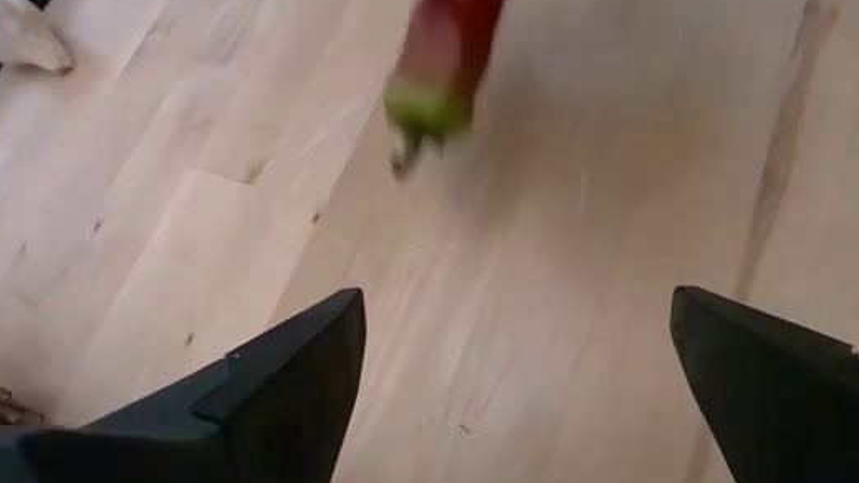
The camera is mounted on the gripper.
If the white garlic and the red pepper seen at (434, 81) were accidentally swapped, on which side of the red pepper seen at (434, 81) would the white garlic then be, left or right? right
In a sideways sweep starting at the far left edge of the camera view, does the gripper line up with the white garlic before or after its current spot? before
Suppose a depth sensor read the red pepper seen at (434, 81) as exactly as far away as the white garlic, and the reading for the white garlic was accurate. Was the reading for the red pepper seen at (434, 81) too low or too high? too high
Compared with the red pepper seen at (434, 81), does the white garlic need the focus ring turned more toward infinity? yes
